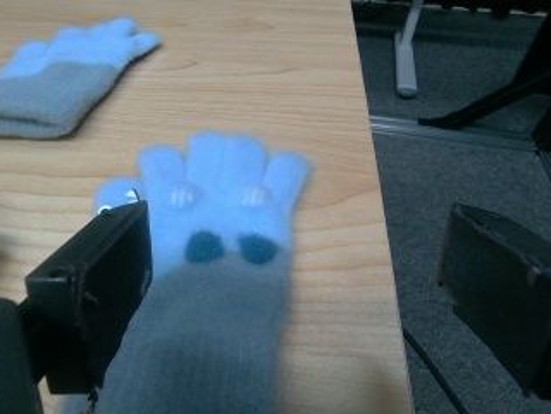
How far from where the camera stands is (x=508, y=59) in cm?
156.9

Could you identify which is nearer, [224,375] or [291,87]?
[224,375]

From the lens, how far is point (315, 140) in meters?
0.191

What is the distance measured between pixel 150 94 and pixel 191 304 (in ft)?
0.478

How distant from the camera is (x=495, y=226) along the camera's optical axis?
0.259ft

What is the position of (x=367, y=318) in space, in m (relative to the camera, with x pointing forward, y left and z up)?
(0.128, -0.031, -0.037)

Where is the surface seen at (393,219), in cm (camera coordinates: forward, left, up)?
(95.4, -29.5, -3.2)

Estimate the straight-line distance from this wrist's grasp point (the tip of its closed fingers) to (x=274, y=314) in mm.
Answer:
27

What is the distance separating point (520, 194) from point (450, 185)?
18.5 centimetres

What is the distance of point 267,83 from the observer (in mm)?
226

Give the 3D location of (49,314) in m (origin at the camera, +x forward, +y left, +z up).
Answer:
(0.061, 0.038, -0.018)

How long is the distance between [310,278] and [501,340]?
0.070 metres

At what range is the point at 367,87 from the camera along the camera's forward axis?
53.55 inches

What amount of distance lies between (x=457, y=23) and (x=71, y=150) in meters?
2.059

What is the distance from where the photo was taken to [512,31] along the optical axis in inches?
69.39

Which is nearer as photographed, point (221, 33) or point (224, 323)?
point (224, 323)

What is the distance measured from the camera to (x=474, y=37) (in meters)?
1.703

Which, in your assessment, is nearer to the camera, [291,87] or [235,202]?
[235,202]

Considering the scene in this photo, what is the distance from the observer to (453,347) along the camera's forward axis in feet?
2.455

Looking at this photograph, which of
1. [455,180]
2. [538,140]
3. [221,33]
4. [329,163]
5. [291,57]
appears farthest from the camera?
[538,140]

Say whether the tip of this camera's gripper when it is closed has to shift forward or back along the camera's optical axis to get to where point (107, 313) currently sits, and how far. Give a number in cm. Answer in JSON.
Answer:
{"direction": "back", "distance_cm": 4.1}

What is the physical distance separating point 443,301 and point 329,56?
0.712 metres

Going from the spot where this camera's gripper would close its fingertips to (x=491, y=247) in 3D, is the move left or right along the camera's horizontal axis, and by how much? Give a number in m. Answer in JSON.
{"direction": "right", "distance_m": 0.039}

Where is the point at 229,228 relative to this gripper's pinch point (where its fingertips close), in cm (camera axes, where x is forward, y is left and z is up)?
(2.4, 2.0, -0.1)

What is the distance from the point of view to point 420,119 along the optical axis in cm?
122.0

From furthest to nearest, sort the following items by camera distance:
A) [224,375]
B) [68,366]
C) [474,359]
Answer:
1. [474,359]
2. [224,375]
3. [68,366]

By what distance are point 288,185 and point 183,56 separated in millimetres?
144
